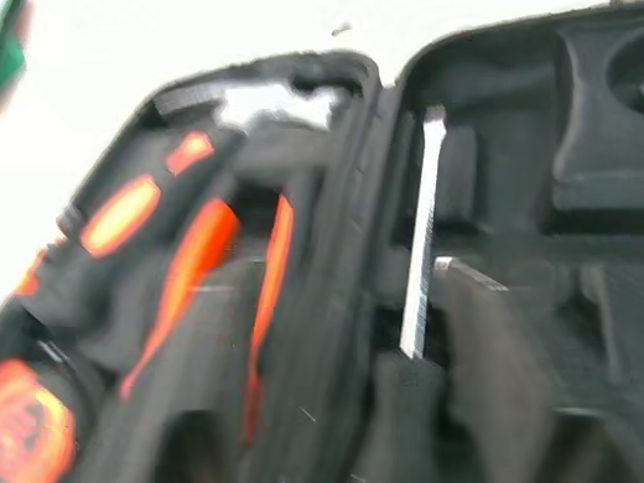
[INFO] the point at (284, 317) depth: 14.6cm
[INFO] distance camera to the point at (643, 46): 17.2cm
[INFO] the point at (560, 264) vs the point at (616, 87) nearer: the point at (560, 264)
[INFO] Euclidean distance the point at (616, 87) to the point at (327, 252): 11.2cm
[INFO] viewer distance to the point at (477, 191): 16.1cm
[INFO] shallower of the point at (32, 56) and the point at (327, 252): the point at (327, 252)
